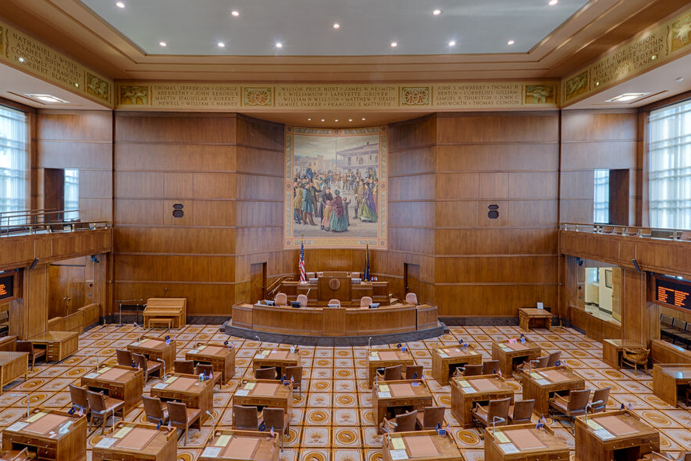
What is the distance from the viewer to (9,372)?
8.03m

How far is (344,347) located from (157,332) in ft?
19.4

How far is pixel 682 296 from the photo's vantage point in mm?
8914

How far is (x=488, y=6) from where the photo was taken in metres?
8.38

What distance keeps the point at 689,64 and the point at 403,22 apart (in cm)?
627

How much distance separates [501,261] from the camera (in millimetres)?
13290

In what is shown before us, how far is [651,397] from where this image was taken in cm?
815

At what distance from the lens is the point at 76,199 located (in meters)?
13.1

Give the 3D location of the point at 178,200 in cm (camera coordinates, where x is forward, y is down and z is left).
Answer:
(1303, -101, 560)

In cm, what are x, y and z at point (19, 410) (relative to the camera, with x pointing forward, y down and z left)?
(718, 333, 605)

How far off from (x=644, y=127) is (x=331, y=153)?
34.2 feet

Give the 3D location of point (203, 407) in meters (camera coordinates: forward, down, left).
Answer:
(6.78, 3.05, 2.46)

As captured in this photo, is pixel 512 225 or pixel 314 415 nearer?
pixel 314 415

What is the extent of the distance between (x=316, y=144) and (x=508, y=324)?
949cm

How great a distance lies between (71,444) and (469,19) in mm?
10800

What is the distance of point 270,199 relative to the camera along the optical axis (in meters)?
14.6

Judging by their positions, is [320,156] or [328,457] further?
[320,156]

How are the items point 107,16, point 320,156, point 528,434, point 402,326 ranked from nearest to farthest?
point 528,434 < point 107,16 < point 402,326 < point 320,156

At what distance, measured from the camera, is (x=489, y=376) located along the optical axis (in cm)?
752

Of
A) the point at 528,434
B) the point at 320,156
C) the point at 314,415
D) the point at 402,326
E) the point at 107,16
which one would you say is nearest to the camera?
the point at 528,434

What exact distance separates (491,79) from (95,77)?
12.3 meters

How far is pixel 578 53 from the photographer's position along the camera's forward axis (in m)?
10.7

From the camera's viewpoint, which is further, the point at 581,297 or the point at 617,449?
the point at 581,297
